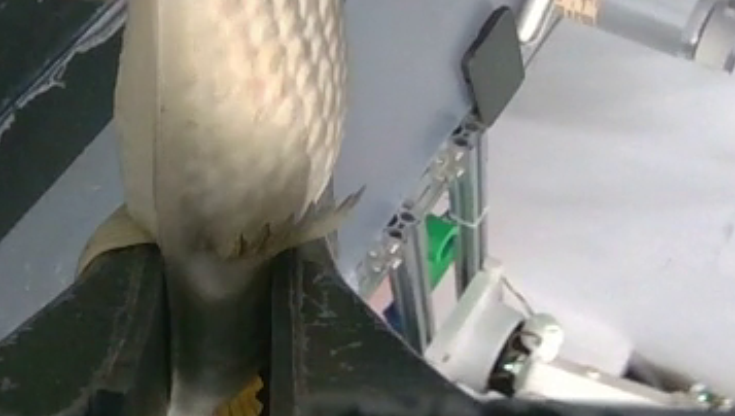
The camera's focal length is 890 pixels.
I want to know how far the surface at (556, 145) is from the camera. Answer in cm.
Roughly 145 cm from the viewpoint.

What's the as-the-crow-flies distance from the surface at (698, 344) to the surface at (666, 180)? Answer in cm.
Around 42 cm, point to point.

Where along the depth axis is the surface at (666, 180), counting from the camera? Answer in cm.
139 cm, roughly.

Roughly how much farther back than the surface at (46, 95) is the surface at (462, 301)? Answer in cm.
Around 67 cm deeper.

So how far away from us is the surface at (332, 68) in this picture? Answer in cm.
11 cm, roughly.

